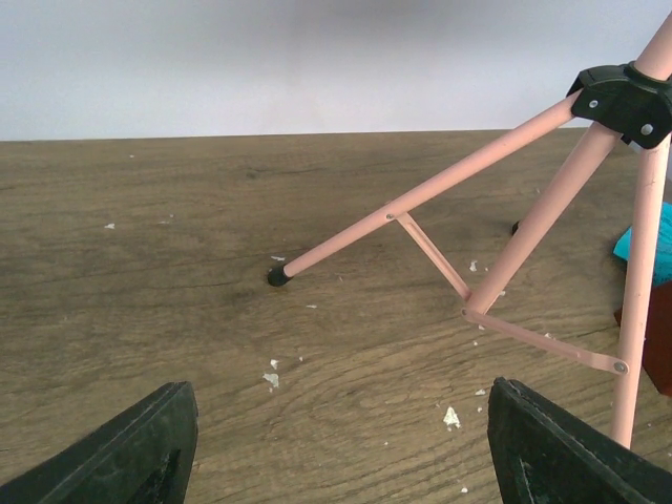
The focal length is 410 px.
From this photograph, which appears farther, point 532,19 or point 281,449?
point 532,19

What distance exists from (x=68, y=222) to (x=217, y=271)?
172mm

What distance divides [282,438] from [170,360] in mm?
119

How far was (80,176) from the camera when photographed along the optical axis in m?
0.48

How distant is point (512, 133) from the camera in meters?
0.26

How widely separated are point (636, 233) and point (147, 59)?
0.52 m

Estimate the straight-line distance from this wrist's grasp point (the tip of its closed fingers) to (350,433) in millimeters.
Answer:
274

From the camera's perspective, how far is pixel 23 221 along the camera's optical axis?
427 mm

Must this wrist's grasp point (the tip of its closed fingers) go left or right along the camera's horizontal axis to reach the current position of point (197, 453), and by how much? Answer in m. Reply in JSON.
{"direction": "left", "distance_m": 0.110}

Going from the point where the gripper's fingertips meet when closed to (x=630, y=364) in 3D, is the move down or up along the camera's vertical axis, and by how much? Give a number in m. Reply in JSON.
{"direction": "down", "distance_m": 0.037}

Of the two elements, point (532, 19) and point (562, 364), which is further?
point (532, 19)

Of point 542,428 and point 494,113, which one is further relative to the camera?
point 494,113

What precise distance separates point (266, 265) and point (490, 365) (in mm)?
254

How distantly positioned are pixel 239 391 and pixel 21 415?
16.2 centimetres

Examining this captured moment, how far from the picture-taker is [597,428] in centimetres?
38.6

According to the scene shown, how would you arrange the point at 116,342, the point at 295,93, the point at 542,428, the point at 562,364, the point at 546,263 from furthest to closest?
the point at 295,93, the point at 546,263, the point at 562,364, the point at 116,342, the point at 542,428

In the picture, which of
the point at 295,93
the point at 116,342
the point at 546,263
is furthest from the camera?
the point at 295,93

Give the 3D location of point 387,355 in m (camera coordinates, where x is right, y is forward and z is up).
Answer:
(0.046, 0.398, -0.097)

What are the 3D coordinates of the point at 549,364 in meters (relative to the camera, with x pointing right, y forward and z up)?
(0.217, 0.424, -0.113)

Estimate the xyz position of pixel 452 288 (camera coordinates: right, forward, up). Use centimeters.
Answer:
(12.8, 47.0, -3.7)

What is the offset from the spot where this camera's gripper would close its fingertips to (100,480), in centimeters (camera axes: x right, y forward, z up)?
(-3.5, -3.6, 0.2)

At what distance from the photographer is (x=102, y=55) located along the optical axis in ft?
1.53

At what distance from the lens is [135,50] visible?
0.47 m

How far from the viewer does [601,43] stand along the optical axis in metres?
0.67

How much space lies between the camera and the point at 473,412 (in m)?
0.38

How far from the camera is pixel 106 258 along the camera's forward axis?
41.5 centimetres
